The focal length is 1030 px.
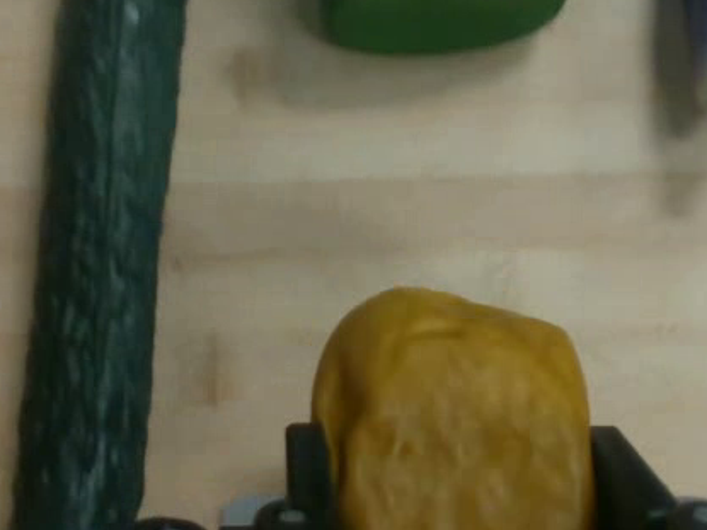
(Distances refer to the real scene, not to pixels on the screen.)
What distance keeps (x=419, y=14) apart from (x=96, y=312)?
0.129 metres

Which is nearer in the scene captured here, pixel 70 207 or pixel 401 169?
pixel 70 207

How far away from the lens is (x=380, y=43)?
32.5 centimetres

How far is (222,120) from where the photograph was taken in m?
0.328

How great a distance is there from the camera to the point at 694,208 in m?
0.319

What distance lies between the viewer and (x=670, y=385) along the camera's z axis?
0.303 m

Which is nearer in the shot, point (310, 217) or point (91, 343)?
point (91, 343)

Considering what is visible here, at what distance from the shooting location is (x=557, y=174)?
322mm

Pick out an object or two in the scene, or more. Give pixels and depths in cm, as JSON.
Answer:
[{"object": "potato", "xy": [455, 455], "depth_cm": 16.4}, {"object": "cucumber", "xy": [106, 258], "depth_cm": 28.1}]

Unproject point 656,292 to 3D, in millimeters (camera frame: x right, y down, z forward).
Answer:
(89, 8, 311)

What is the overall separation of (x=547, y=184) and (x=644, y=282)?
41 mm

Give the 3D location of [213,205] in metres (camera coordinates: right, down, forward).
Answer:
(-0.044, -0.019, 0.320)

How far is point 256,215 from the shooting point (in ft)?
1.046

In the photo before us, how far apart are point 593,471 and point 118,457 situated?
14.3 centimetres

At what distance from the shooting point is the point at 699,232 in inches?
12.46

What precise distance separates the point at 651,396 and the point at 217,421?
0.410ft

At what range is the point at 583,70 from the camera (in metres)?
0.333
